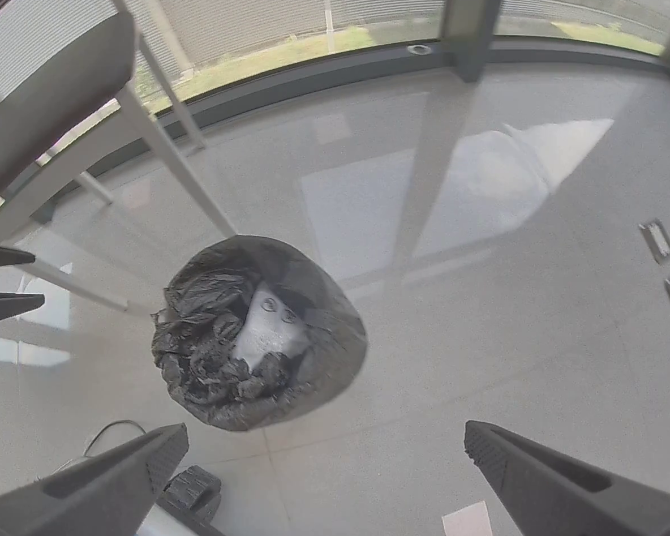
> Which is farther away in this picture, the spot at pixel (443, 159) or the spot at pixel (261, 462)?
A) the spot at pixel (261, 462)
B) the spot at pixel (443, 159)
B) the spot at pixel (443, 159)
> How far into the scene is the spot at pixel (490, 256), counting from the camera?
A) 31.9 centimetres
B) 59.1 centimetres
B) 59.1 centimetres
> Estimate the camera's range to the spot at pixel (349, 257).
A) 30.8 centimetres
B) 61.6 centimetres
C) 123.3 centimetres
B) 61.6 centimetres
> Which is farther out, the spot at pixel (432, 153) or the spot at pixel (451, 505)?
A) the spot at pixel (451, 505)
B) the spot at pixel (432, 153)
B) the spot at pixel (432, 153)
